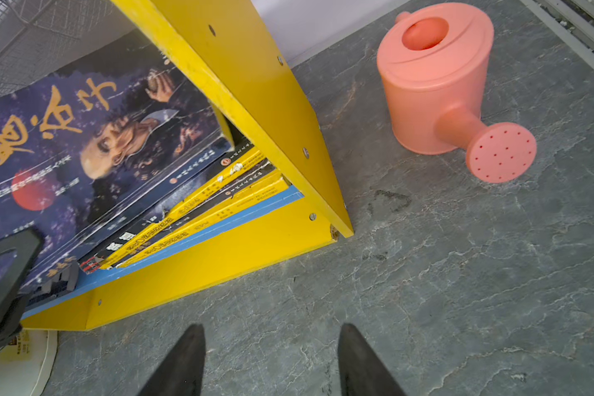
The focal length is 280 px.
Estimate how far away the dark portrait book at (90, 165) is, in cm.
23.8
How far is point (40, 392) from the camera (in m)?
0.507
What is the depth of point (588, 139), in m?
0.272
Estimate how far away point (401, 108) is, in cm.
29.3
